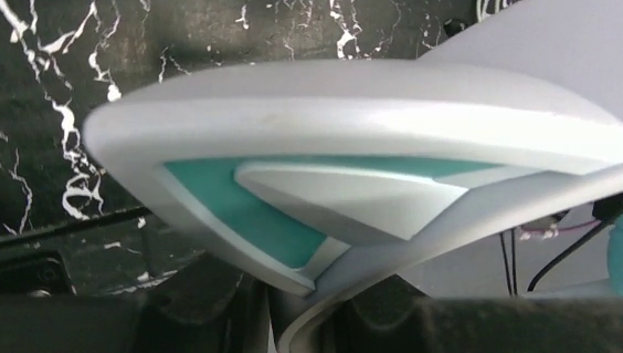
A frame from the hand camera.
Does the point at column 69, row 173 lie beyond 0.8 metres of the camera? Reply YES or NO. NO
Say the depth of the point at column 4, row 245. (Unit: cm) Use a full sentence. From the lens, the point at column 4, row 245 is about 33.4 centimetres away.
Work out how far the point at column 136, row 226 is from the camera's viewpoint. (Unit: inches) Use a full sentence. The camera is separated from the point at column 136, row 226 by 14.6 inches.
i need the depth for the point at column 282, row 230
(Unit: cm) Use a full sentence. The range from the camera to the point at column 282, row 230 is 7.1 centimetres.
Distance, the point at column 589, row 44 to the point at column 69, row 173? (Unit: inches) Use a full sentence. The point at column 589, row 44 and the point at column 69, row 173 are 13.2 inches apart.
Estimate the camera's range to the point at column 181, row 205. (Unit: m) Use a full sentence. Measured from the camera, the point at column 181, row 205 is 0.061 metres away.
